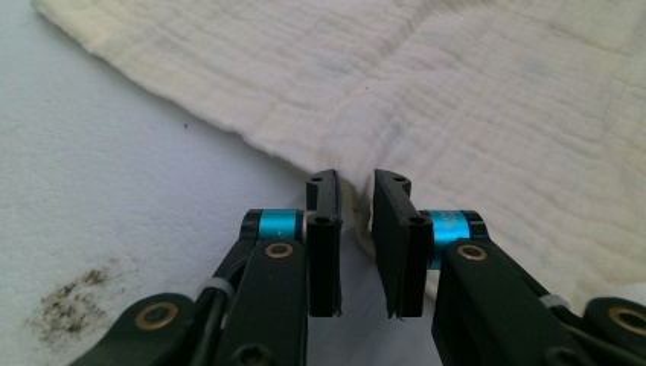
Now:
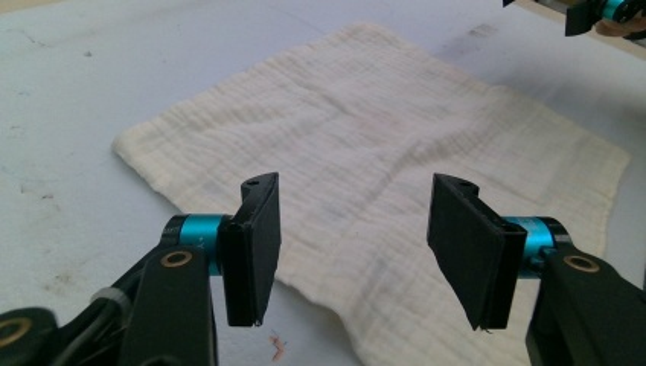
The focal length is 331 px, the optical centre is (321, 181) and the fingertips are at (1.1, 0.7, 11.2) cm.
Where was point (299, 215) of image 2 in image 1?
[286, 74]
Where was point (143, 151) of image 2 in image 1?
[73, 6]
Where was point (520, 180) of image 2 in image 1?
[594, 26]
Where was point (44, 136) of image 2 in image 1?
out of view
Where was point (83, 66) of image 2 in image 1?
out of view
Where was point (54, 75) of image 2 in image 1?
out of view
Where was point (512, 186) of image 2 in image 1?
[584, 34]
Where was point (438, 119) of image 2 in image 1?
out of view
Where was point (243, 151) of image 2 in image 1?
[208, 1]
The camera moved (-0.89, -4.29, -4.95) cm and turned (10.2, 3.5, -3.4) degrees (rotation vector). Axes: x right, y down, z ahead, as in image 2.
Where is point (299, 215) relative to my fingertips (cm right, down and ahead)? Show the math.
Same point in image 1: (286, 74)
Lens distortion: small
With the camera's turn undone = (286, 74) rotated by (-10.2, -3.5, 3.4) degrees = (272, 133)
Parallax in y = 133 - 215 = -82 px
Pixels from centre = 133 - 181 = -48 px
Depth = (focal length * move down - pixels from centre * move ahead) / parallax = (331 * (-4.29) - (-48) * (-4.95)) / (-82) = (-1419.99 - 237.6) / (-82) = -1657.59 / (-82) = 20.2 cm
Right of the camera = (x - centre x) * depth / focal length = (299 - 321) * 20.2 / 331 = -1.3 cm
Down from the camera = (y - centre y) * depth / focal length = (215 - 181) * 20.2 / 331 = 2.1 cm
From the fingertips = (right, down, depth) - fingertips = (-1.3, 2.1, 20.2) - (1.1, 0.7, 11.2) = (-2.4, 1.4, 9.0) cm
Between the fingers? no
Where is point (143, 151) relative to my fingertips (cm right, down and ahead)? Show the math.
Same point in image 1: (73, 6)
Lens distortion: small
With the camera's turn undone = (73, 6) rotated by (-10.2, -3.5, 3.4) degrees = (70, 55)
Parallax in y = 55 - 151 = -96 px
Pixels from centre = 55 - 181 = -126 px
Depth = (focal length * move down - pixels from centre * move ahead) / parallax = (331 * (-4.29) - (-126) * (-4.95)) / (-96) = (-1419.99 - 623.7) / (-96) = -2043.69 / (-96) = 21.3 cm
Right of the camera = (x - centre x) * depth / focal length = (143 - 321) * 21.3 / 331 = -11.5 cm
Down from the camera = (y - centre y) * depth / focal length = (151 - 181) * 21.3 / 331 = -1.9 cm
From the fingertips = (right, down, depth) - fingertips = (-11.5, -1.9, 21.3) - (1.1, 0.7, 11.2) = (-12.6, -2.6, 10.1) cm
Between the fingers? no
